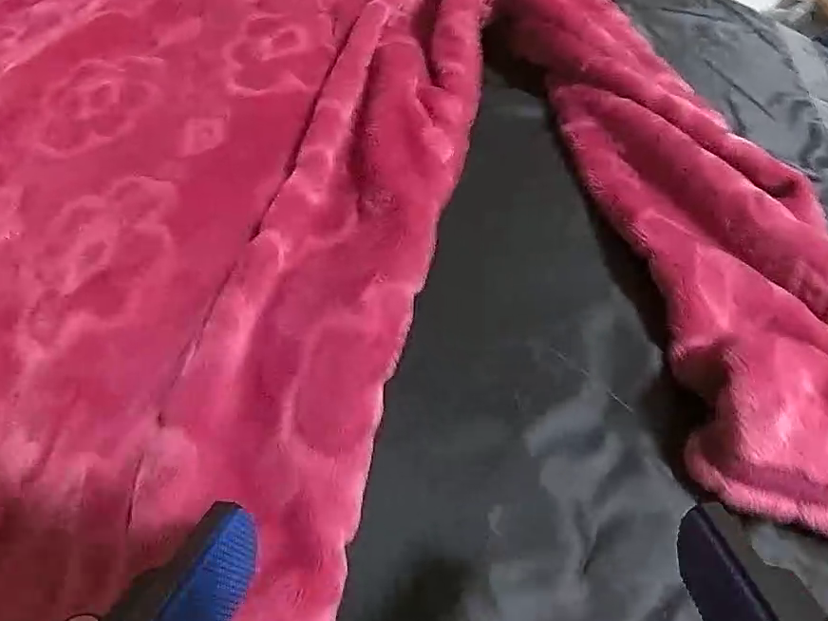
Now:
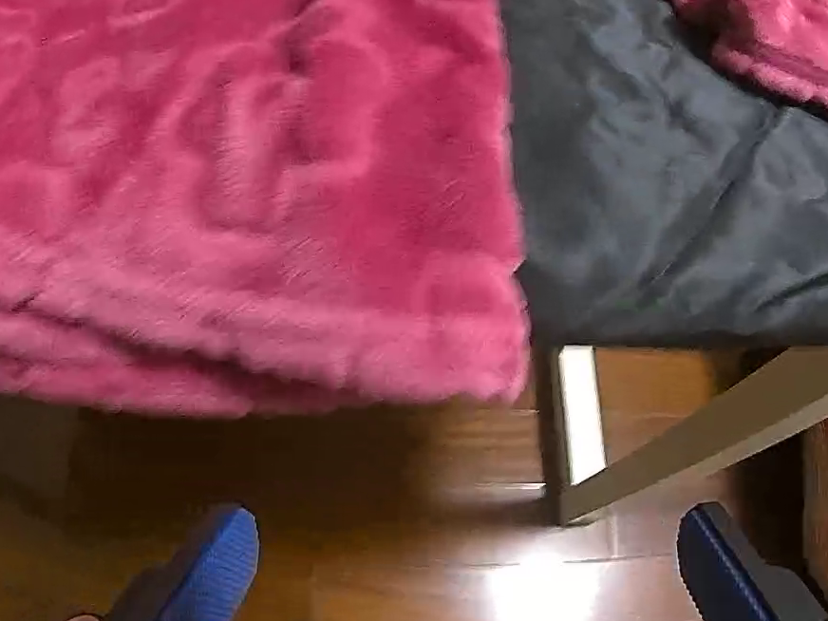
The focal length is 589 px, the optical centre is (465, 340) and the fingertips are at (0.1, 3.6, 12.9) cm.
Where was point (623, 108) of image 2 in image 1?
[513, 566]
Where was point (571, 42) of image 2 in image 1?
[492, 447]
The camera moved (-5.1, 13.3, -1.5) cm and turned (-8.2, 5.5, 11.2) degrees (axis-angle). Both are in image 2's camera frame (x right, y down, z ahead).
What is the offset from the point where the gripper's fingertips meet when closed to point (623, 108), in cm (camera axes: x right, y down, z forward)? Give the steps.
Match in image 1: (513, 566)
Lens distortion: too large to triangulate
Estimated depth ≈ 20.9 cm
Right of the camera ≈ 6.1 cm
Down from the camera ≈ -9.0 cm
Offset = (right, down, depth) - fingertips = (6.1, -9.0, 20.9) - (0.1, 3.6, 12.9) = (6.0, -12.6, 8.0) cm
Is that point where the fingertips would close? no
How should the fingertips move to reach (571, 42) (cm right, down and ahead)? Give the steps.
Match in image 1: (492, 447)
Lens distortion: too large to triangulate
Estimated depth ≈ 22.5 cm
Right of the camera ≈ 4.5 cm
Down from the camera ≈ -12.7 cm
Offset = (right, down, depth) - fingertips = (4.5, -12.7, 22.5) - (0.1, 3.6, 12.9) = (4.4, -16.3, 9.6) cm
Is that point where the fingertips would close? no
